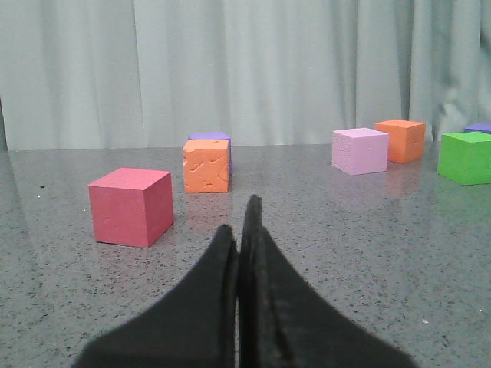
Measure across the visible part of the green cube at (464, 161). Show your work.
Actual size ~ 7.4 cm
Endpoints: (464, 133), (464, 183)
Size in the image = 183 - 133 = 50 px
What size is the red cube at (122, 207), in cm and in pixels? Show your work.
Actual size ~ 8.0 cm
Endpoints: (91, 207), (172, 207)
Size in the image = 172 - 91 = 81 px
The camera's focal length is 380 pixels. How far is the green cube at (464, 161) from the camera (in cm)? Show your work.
Depth = focal length * actual size / size in the image = 380 * 7.4 / 50 = 56.2 cm
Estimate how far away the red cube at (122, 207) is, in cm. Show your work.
Depth = focal length * actual size / size in the image = 380 * 8.0 / 81 = 37.5 cm
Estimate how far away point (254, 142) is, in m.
0.796
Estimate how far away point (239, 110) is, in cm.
77.9
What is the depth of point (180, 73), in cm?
76.1
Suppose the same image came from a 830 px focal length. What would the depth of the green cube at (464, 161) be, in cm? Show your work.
Depth = focal length * actual size / size in the image = 830 * 7.4 / 50 = 122.8 cm
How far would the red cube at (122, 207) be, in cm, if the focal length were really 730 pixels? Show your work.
Depth = focal length * actual size / size in the image = 730 * 8.0 / 81 = 72.1 cm
